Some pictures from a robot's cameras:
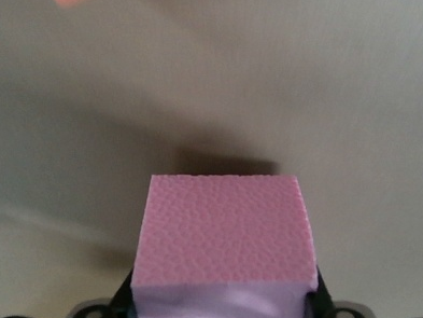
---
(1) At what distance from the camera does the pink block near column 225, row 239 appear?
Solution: Approx. 139 millimeters
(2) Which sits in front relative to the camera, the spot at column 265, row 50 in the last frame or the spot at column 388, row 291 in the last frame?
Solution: The spot at column 265, row 50 in the last frame
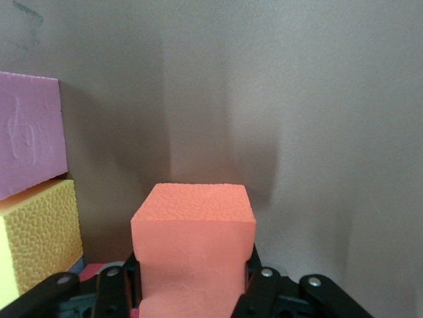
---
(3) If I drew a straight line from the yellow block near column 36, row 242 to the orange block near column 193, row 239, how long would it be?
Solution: Approx. 97 millimeters
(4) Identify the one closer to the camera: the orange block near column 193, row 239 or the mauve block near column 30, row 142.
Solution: The orange block
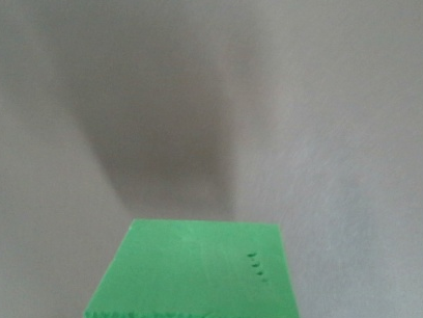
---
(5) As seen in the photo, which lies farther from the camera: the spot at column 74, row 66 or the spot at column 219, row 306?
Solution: The spot at column 74, row 66
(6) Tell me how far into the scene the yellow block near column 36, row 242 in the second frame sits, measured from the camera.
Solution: Approx. 146 millimeters
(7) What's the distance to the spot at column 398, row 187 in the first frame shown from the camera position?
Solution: Approx. 193 millimeters
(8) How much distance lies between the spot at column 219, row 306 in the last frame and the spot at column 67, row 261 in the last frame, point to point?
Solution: Approx. 175 millimeters
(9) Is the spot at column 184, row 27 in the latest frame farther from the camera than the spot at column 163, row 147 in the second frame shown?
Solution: Yes
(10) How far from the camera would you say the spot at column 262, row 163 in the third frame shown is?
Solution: Approx. 227 millimeters
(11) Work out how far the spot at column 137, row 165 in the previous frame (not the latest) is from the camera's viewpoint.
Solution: Approx. 176 millimeters
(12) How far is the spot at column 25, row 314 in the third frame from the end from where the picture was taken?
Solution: Approx. 223 millimeters
